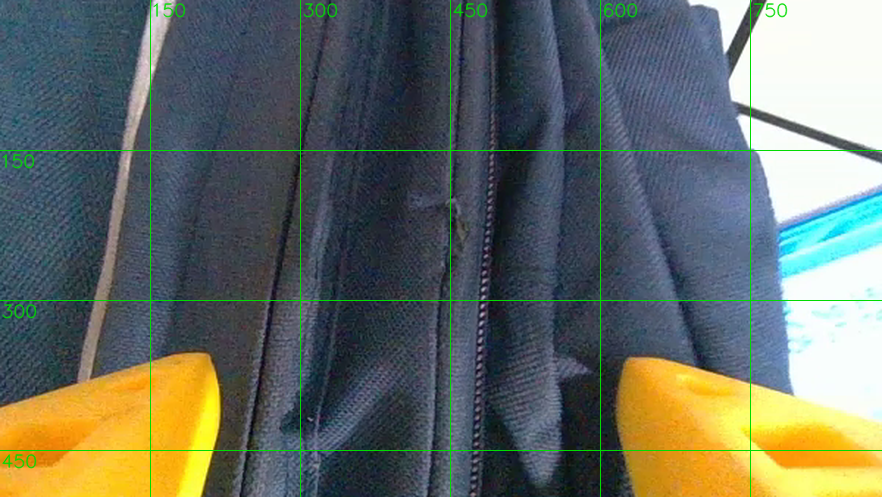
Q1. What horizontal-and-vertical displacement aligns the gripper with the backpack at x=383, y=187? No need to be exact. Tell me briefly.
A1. It needs 7 millimeters left and 19 millimeters up.

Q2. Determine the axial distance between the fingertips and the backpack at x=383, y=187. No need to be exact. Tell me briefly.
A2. The backpack at x=383, y=187 is 33 millimeters ahead.

